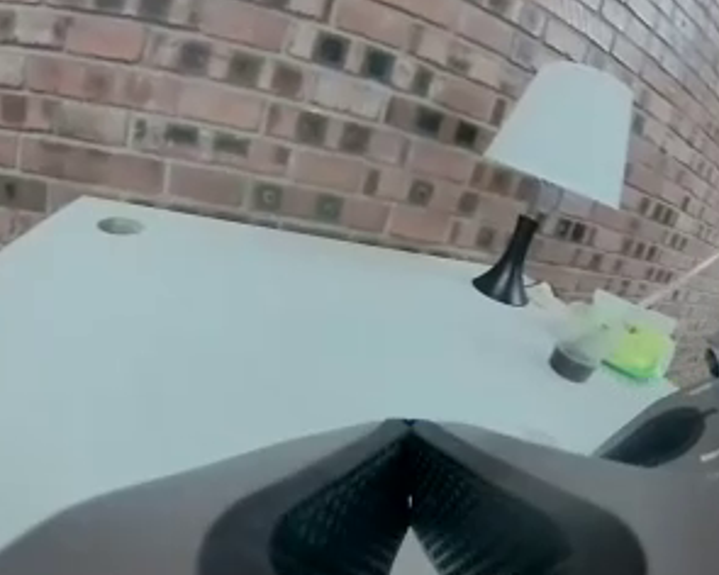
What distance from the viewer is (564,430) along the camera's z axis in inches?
11.46

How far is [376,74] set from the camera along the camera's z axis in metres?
0.51

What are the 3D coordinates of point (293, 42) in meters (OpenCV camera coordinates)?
(-0.103, -0.347, 0.458)

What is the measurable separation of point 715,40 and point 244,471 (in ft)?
4.40

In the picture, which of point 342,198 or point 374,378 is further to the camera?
point 342,198

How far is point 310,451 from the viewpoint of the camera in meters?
0.09

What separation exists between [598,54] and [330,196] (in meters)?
0.62

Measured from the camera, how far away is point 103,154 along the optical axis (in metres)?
0.47

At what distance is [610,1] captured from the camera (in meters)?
0.51

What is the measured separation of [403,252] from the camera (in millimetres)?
640

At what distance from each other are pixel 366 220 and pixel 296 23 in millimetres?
330

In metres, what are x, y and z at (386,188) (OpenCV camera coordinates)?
(0.043, -0.166, 0.600)

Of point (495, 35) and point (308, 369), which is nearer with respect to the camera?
point (308, 369)

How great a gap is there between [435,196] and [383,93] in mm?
201

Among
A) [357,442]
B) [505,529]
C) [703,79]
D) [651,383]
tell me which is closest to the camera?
[505,529]

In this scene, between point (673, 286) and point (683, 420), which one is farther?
point (673, 286)

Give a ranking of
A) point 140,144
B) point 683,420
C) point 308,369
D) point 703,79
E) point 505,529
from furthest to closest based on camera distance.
point 703,79, point 140,144, point 308,369, point 683,420, point 505,529

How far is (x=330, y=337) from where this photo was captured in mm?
348

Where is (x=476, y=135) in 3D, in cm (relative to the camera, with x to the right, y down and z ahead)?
(20.4, -26.8, 58.9)

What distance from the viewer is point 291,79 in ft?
1.58

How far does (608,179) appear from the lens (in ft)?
1.32

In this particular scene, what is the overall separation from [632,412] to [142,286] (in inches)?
20.33

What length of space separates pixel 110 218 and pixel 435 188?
50.4 centimetres
